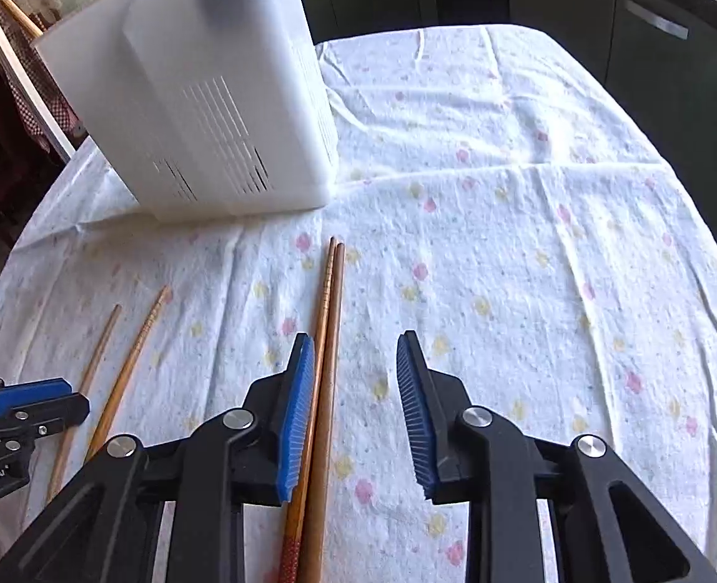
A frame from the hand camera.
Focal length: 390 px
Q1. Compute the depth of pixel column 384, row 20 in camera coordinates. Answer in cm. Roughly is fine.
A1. Pixel column 384, row 20 sits about 148 cm away.

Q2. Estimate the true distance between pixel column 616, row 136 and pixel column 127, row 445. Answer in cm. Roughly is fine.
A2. roughly 30 cm

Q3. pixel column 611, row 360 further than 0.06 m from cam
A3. yes

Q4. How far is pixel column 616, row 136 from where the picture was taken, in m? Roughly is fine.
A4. Roughly 0.21 m.

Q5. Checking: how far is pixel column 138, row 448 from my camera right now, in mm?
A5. Maybe 68 mm.

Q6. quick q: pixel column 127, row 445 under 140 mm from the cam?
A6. yes

